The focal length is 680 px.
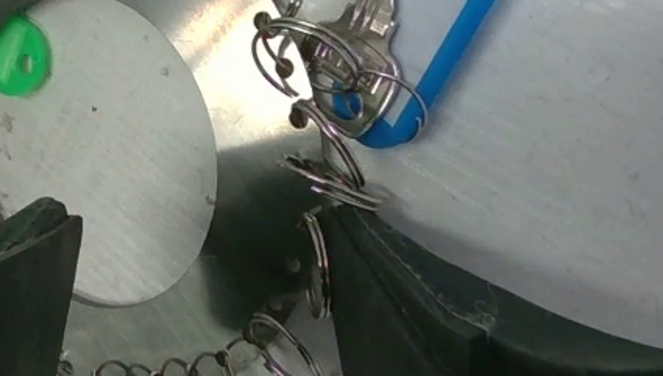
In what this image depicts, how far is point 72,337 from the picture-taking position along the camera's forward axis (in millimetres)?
192

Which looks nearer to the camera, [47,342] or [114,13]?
[47,342]

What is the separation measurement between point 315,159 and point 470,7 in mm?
46

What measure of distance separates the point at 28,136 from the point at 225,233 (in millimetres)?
69

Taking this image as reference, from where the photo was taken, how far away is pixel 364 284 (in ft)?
0.387

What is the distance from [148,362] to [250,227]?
5.4 centimetres

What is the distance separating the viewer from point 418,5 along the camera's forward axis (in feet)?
0.454

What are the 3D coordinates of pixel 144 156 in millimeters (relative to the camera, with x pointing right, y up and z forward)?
(-49, 8, 172)

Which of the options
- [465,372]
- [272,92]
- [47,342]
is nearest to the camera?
[465,372]

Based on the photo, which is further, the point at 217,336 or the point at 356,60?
the point at 217,336

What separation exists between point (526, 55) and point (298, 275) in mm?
68

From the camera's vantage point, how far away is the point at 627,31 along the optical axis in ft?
0.422

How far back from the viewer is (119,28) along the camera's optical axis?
167 mm

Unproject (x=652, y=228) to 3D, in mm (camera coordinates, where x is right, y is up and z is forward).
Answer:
(57, -7, 135)

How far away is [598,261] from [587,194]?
0.013 meters

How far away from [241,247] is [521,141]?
2.67 inches

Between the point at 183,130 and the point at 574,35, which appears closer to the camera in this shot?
the point at 574,35

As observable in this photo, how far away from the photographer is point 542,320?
0.287 feet

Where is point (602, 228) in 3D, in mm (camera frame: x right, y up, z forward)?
(50, -7, 138)

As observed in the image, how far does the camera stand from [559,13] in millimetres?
132

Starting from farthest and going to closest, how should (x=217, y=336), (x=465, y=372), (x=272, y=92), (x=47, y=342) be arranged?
(x=217, y=336)
(x=272, y=92)
(x=47, y=342)
(x=465, y=372)

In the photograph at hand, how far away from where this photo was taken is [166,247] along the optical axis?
17.5 centimetres

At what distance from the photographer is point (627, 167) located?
0.134m
